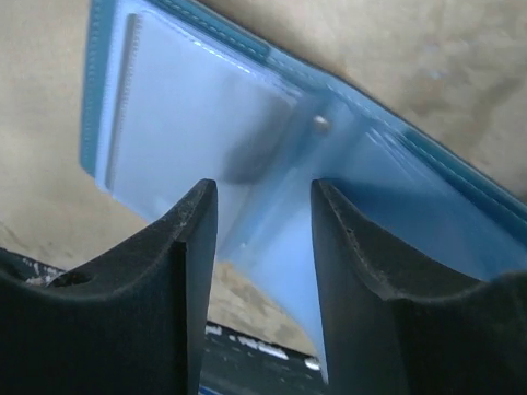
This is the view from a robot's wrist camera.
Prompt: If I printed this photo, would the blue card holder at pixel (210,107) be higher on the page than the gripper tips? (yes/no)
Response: Yes.

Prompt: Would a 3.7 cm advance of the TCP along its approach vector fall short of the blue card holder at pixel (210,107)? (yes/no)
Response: No.

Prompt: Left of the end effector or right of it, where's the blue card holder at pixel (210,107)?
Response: left

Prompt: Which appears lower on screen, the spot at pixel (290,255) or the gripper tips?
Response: The spot at pixel (290,255).

